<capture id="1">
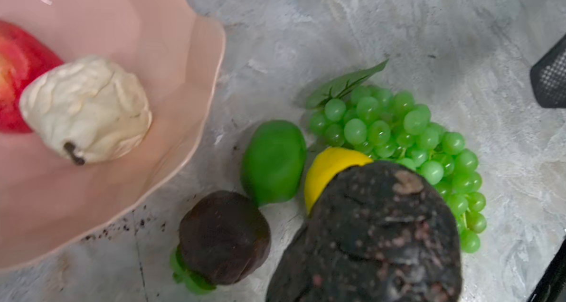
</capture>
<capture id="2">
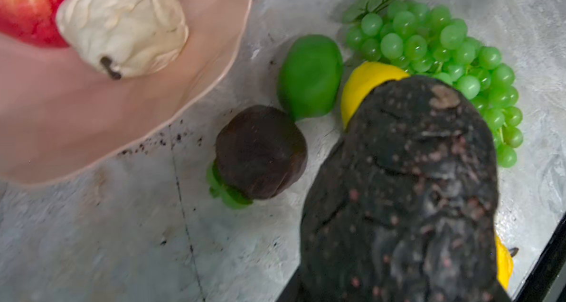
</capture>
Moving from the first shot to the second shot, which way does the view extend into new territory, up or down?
down
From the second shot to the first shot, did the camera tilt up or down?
up
